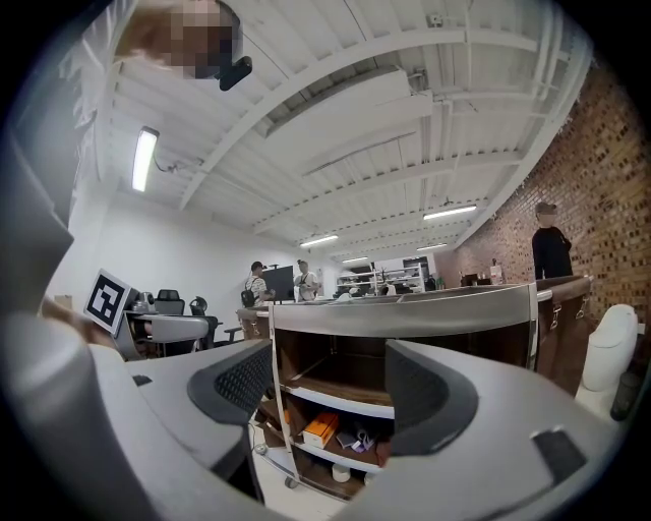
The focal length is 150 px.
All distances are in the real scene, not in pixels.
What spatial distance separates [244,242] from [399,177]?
3.68 meters

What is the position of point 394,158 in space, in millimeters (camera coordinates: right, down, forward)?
(992, -1567, 1952)

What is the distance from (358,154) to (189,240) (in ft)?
11.33

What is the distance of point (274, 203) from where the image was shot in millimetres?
2916

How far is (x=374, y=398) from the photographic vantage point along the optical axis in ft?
1.23

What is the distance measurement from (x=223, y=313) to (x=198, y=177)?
2.69m

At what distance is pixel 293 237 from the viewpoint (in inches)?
185.58

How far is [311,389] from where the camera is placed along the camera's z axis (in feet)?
1.49

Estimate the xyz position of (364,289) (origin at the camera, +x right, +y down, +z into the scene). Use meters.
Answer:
(1.346, 1.007, 5.541)

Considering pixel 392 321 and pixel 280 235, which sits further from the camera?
pixel 280 235

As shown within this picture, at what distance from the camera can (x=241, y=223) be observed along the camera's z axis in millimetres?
3564

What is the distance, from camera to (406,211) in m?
3.63

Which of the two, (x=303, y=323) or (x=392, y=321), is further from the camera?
(x=303, y=323)

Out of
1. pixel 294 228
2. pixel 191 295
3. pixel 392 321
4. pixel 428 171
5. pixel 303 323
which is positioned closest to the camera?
pixel 392 321

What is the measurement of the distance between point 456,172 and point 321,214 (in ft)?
9.60

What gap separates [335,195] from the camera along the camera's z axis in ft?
8.89

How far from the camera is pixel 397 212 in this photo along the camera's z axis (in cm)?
367.9

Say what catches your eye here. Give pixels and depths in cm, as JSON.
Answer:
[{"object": "shelf", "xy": [407, 310], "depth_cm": 30.3}]
